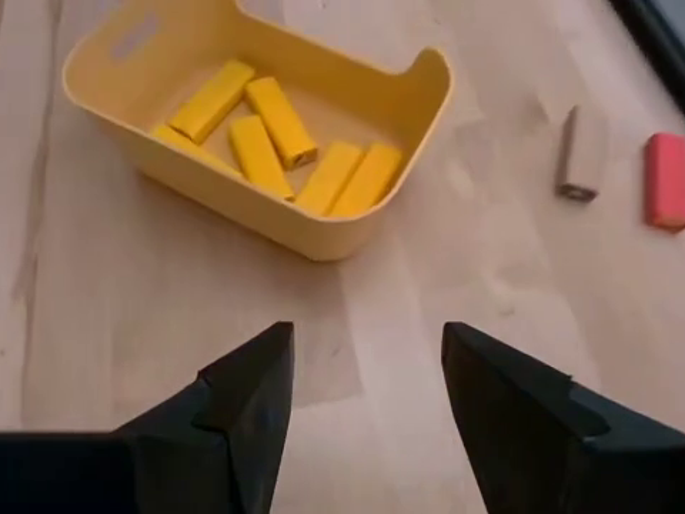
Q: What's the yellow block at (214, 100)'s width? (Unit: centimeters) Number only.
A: 2.6
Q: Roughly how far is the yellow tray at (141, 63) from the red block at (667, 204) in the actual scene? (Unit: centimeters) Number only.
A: 36.3
